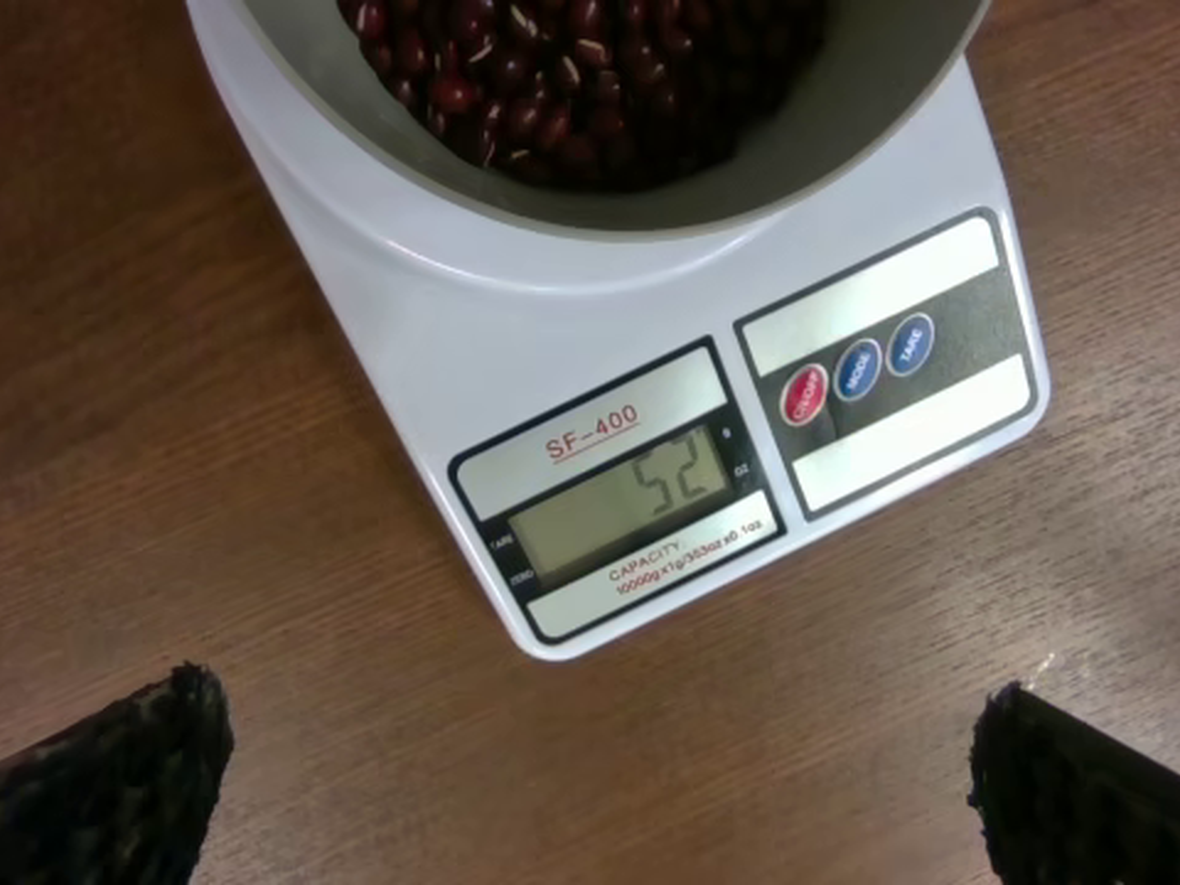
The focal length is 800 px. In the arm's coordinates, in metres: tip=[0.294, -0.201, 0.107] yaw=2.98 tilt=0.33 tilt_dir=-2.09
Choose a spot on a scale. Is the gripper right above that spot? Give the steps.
Scale: at (672, 401)
Where the gripper would land: (563, 525)
Offset right in the image ~ 0.026 m
Offset up in the image ~ 0.030 m
Image right, in the arm's axes = (cos(yaw), sin(yaw)) = (cos(2.98), sin(2.98)) = (-0.987, 0.161)
Image up, in the arm's axes = (-sin(yaw), cos(yaw)) = (-0.161, -0.987)
Move = offset right * image right + offset up * image up = 0.026 * (-0.987, 0.161) + 0.030 * (-0.161, -0.987) = (-0.030, -0.025) m
Goal = tip + move = (0.294, -0.201) + (-0.030, -0.025) = (0.264, -0.226) m
Length of the move = sqrt((-0.030)**2 + (-0.025)**2) = 0.039 m
Lined up (within 0.02 m)? 0.039 >= 0.02, so no
